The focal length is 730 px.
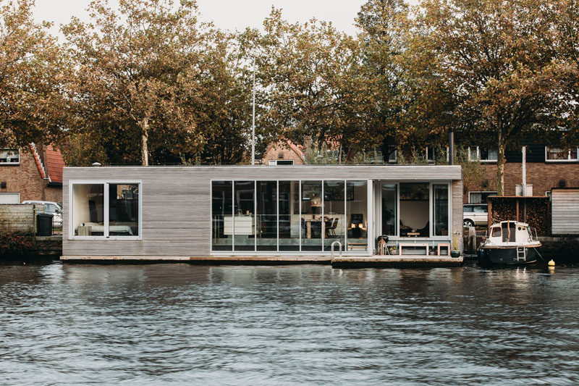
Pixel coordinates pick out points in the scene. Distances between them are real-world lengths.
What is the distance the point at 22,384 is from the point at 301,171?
18.6m

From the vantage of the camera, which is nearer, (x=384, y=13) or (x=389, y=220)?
(x=389, y=220)

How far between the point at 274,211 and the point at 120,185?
20.2 ft

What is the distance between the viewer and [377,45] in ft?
157

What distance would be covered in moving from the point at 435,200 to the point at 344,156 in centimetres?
3105

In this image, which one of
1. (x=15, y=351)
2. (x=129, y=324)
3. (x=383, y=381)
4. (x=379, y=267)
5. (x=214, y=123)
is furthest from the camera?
(x=214, y=123)

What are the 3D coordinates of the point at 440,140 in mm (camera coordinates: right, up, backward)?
(8667, 2993, -42094)

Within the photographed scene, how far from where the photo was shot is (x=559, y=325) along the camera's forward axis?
14.5 metres

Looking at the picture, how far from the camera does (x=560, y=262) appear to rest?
3028 cm

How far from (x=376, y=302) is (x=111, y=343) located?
7.03 meters

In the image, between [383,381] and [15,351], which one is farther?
[15,351]

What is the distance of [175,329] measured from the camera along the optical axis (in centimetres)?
1398

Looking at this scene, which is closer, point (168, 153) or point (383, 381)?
point (383, 381)

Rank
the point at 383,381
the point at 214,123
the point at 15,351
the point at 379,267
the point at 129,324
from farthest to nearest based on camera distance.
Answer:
the point at 214,123 → the point at 379,267 → the point at 129,324 → the point at 15,351 → the point at 383,381

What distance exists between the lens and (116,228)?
2836 centimetres

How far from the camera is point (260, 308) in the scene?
16.5 metres

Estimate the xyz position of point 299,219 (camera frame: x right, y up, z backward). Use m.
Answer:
(0.40, -1.01, -27.77)

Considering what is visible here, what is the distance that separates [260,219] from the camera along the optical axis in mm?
27828

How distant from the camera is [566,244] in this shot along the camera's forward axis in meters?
32.0

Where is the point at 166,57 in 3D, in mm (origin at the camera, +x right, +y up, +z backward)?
(-7071, 7756, -42000)

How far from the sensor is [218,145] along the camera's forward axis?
170 ft

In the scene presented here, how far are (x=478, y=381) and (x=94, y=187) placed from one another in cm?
2114

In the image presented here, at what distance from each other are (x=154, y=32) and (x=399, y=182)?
21157 mm
